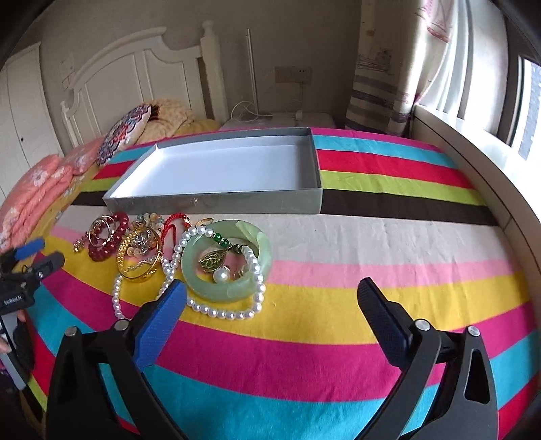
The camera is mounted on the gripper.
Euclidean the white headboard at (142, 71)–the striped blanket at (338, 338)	137.7cm
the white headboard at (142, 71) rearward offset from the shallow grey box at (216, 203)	54.3cm
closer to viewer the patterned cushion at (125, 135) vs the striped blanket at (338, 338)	The striped blanket
